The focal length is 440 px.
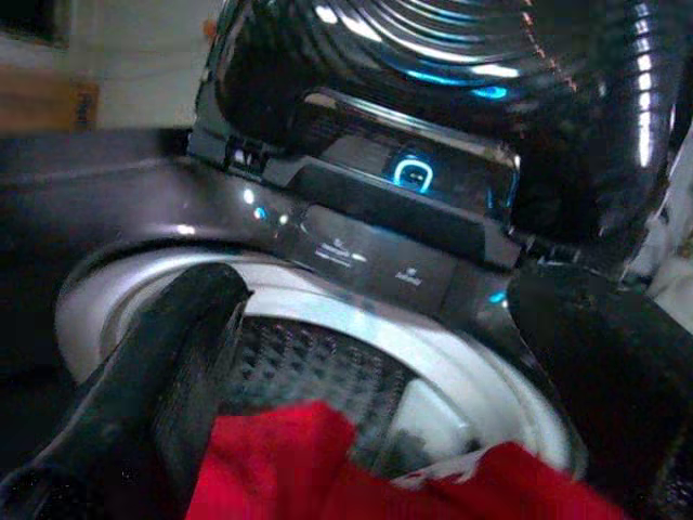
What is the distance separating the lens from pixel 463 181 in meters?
0.419

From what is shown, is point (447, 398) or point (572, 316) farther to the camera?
point (447, 398)

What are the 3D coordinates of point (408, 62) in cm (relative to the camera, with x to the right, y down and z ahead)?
(6.3, -19.3, 44.0)

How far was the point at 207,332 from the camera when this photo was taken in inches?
2.98

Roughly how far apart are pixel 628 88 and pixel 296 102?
0.301 m

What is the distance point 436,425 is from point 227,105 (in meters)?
0.402

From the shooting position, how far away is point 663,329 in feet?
0.212

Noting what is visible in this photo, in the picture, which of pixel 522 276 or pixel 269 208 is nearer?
pixel 522 276

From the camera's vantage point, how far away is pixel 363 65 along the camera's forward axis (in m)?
0.447

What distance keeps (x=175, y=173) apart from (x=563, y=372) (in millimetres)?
444

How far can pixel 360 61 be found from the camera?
44.7 centimetres

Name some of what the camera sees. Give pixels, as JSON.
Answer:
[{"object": "white drum ring", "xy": [455, 375]}]

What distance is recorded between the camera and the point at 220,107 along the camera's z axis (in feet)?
1.512

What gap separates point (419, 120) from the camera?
43.4cm

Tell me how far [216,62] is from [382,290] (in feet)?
0.953

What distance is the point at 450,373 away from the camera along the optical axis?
1.422 feet

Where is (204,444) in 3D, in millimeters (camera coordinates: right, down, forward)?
(-25, 33, 77)

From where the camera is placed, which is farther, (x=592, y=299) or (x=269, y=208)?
(x=269, y=208)
